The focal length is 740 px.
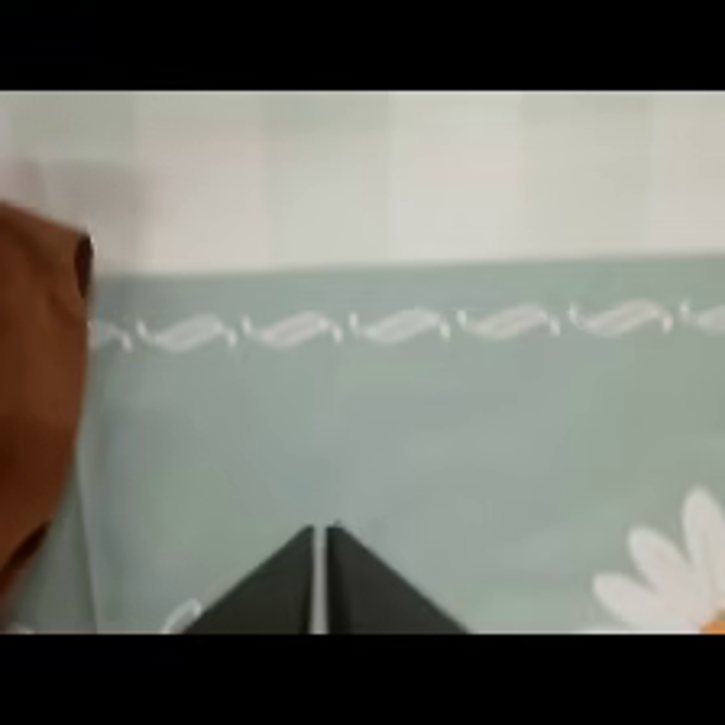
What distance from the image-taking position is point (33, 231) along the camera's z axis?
10.05 inches

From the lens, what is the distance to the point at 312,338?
26.7 centimetres

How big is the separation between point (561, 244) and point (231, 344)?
12.1 cm

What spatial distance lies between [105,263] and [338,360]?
0.297 feet

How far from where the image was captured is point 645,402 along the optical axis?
0.871ft

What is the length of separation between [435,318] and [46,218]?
0.459 feet

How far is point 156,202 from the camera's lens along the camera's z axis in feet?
0.856

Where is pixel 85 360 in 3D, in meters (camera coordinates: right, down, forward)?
(-0.082, -0.015, 0.267)

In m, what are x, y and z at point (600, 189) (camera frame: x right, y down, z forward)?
(0.095, -0.071, 0.248)

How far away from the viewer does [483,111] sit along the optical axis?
0.247 m

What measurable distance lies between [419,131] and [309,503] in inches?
5.42

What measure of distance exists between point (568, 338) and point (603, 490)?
0.058m

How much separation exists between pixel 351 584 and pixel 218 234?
0.497 feet

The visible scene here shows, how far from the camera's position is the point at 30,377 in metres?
0.269

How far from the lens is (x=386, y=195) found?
0.257 metres

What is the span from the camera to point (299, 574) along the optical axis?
0.522 ft

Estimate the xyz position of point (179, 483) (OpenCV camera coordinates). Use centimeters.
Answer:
(-5.1, 3.1, 27.9)

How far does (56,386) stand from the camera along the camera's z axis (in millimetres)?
268
